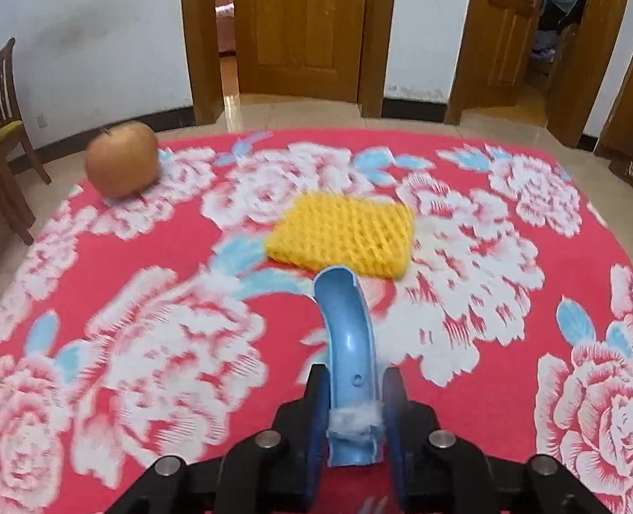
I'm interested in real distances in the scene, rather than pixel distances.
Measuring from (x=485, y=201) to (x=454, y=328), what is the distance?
0.134 metres

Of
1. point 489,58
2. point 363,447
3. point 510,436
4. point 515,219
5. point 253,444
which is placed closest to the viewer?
point 253,444

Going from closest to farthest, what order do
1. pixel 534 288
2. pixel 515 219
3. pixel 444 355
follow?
pixel 444 355
pixel 534 288
pixel 515 219

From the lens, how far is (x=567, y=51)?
147.5 cm

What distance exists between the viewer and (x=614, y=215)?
115.7cm

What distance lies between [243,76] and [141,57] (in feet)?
2.324

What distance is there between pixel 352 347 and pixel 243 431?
6.5 centimetres

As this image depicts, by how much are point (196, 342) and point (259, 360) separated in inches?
1.44

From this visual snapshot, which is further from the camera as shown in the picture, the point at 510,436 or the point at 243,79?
the point at 243,79

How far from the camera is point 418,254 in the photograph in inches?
8.10

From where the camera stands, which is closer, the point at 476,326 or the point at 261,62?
the point at 476,326

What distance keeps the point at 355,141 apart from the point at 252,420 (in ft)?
0.869

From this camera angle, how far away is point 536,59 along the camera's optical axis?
2426 mm

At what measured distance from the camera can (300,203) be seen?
0.216 metres

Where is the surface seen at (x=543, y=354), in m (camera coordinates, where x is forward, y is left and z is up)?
(0.151, -0.127, -0.053)

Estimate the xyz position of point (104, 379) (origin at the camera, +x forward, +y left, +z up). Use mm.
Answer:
(149, 120, -63)

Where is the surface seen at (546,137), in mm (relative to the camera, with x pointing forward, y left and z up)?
(1698, -1438, 826)

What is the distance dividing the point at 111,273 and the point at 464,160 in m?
0.317

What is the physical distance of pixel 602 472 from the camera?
0.097 m

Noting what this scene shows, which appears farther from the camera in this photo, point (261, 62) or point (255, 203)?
point (261, 62)

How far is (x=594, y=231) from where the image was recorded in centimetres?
22.9

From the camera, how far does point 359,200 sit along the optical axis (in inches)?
8.40

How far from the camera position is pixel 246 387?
14.8cm
